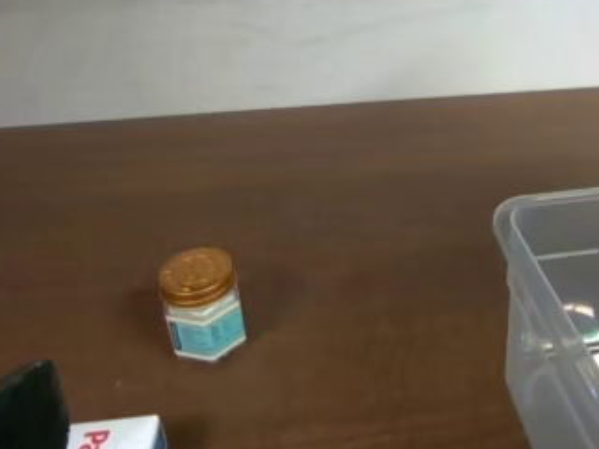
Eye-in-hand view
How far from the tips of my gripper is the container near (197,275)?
About 0.23 m straight-line.
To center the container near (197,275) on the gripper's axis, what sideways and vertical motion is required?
Go 0.08 m left and 0.11 m down.
